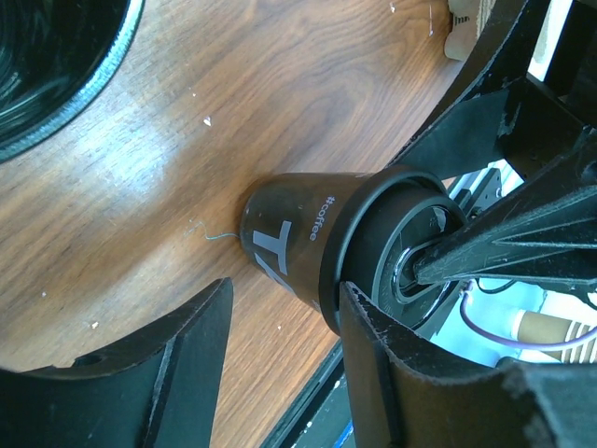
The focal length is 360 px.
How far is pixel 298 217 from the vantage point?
0.174 metres

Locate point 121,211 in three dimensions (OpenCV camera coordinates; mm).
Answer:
(-88, -8, 175)

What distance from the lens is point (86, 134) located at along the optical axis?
0.158 m

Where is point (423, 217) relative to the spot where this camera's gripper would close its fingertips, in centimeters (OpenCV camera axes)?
(6.0, -2.9, 0.9)

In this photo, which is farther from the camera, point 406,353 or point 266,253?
point 266,253

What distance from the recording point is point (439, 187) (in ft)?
0.572

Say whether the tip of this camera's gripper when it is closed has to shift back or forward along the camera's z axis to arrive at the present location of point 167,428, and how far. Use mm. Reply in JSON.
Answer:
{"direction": "back", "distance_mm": 73}

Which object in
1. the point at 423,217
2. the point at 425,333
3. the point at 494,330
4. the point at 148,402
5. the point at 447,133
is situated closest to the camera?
the point at 148,402

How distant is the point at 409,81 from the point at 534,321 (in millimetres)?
600

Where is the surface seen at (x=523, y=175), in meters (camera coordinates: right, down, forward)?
(0.119, -0.028, 0.196)

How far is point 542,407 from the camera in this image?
0.103 ft

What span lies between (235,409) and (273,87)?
21.7 centimetres

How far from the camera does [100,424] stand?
54mm

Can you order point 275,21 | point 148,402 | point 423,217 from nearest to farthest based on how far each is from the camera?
point 148,402, point 423,217, point 275,21

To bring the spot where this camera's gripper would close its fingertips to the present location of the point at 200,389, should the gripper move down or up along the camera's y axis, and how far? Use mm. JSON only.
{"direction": "down", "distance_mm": 20}

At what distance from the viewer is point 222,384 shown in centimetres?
24.1

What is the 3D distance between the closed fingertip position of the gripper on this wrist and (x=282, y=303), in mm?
121

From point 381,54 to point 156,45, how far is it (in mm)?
182

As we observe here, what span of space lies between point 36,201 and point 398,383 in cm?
16.0

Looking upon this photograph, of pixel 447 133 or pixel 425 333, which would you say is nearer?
pixel 447 133

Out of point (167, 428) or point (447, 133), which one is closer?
point (167, 428)

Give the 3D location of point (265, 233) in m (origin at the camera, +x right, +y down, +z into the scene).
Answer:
(-0.021, 0.004, 0.193)

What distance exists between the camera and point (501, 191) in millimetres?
504

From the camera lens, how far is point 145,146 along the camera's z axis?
17.6 cm

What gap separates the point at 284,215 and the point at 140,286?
0.275 feet

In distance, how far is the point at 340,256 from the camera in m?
0.147

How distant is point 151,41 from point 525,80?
179mm
